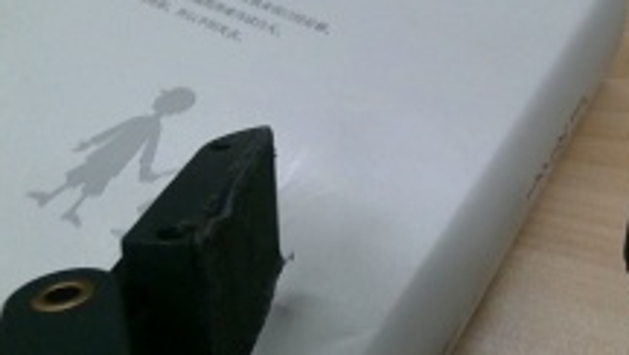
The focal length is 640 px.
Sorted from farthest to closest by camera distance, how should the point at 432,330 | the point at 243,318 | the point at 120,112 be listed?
the point at 120,112, the point at 432,330, the point at 243,318

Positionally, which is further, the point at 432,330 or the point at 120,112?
the point at 120,112

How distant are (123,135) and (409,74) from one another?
64mm

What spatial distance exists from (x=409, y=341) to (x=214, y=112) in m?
0.07

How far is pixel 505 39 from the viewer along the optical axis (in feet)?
0.49

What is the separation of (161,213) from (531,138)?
9.1 centimetres

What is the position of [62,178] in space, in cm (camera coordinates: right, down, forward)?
(-5.0, 0.0, 13.7)

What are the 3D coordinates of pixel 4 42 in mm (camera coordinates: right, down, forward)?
(-77, -34, 169)

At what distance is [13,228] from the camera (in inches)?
5.15

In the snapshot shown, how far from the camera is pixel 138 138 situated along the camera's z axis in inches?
5.56

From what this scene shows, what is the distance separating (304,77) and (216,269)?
0.269 ft

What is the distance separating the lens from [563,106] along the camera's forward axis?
0.14 m

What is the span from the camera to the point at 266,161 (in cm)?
9.3

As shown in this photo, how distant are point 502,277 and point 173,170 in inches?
3.20

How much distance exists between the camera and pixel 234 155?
90 mm

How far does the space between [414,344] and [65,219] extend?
0.234 ft

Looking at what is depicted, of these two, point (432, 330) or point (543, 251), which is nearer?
point (432, 330)

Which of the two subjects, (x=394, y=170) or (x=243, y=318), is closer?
(x=243, y=318)

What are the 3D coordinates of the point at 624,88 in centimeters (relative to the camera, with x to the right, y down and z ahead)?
(9.6, -2.8, 18.5)

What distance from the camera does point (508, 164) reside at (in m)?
0.13

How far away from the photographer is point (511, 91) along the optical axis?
0.14 meters

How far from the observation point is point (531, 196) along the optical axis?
0.14 m

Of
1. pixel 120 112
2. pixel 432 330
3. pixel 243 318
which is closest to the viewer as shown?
pixel 243 318
